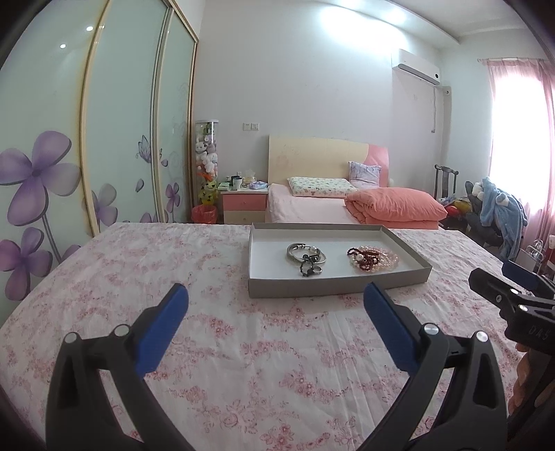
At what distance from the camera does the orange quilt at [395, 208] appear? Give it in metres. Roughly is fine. 1.24 metres
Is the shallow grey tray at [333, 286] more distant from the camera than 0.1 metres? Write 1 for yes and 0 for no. 1
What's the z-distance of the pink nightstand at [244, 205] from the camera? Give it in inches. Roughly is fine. 83 inches
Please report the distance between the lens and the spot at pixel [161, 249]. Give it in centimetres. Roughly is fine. 40 centimetres
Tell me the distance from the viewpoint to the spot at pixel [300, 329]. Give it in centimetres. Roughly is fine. 24 centimetres
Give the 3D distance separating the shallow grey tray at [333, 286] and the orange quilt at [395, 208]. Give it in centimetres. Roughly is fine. 120 centimetres
